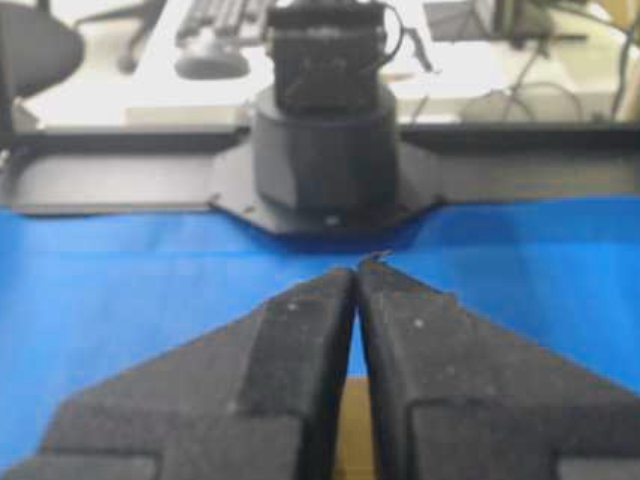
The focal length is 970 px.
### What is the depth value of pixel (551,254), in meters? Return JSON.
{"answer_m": 0.629}

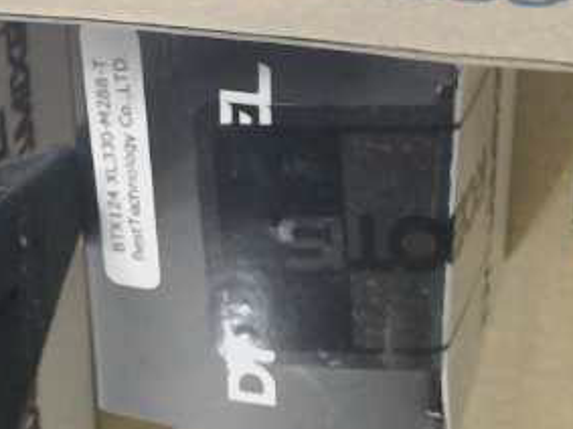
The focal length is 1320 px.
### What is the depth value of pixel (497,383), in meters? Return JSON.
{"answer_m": 0.225}

